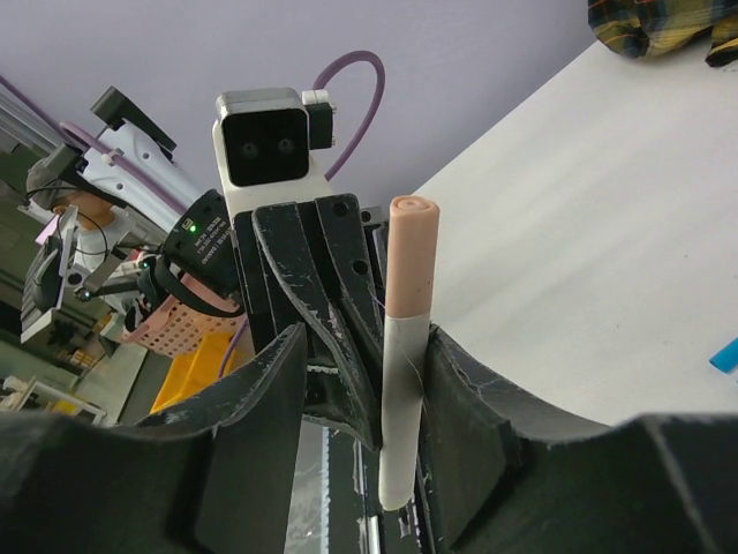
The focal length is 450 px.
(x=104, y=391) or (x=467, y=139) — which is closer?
(x=467, y=139)

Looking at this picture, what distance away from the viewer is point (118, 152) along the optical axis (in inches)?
14.83

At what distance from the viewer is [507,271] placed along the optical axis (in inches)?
20.55

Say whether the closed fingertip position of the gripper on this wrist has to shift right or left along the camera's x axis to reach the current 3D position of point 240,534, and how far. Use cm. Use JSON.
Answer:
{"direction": "left", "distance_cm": 1.9}

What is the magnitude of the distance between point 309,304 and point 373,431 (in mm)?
60

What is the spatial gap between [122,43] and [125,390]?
4447mm

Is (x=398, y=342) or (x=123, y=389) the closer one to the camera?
(x=398, y=342)

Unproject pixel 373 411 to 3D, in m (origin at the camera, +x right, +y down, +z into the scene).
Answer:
(0.001, 0.045, 0.151)

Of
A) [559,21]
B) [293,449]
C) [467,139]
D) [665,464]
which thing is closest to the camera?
[665,464]

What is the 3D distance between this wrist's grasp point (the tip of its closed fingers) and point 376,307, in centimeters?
3.9

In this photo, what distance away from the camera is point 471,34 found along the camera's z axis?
0.696m

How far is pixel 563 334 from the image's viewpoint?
16.59 inches

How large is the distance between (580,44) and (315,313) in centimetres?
74.9

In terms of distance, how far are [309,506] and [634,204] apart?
0.482 metres

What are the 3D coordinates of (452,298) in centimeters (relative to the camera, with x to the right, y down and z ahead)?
(10.5, 2.5, 56.7)

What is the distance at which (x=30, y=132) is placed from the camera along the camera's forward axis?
2.257 ft

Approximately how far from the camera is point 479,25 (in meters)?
0.689

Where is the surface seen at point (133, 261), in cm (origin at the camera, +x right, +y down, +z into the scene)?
(-50.4, -3.6, 95.7)

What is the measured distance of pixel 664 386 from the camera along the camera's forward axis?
333mm

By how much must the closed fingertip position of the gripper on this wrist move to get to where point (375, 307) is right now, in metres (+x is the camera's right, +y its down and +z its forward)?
(0.005, -0.005, 0.038)

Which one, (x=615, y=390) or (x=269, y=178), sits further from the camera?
(x=615, y=390)

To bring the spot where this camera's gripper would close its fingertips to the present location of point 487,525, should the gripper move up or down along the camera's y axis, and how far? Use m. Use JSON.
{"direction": "down", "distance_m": 0.022}

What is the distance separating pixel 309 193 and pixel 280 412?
16.6cm

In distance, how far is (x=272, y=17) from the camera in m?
0.662

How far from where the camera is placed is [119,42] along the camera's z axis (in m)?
0.666

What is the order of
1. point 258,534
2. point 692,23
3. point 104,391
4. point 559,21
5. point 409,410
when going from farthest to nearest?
point 104,391 > point 559,21 > point 692,23 > point 409,410 > point 258,534

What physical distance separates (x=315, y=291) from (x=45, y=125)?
0.758 meters
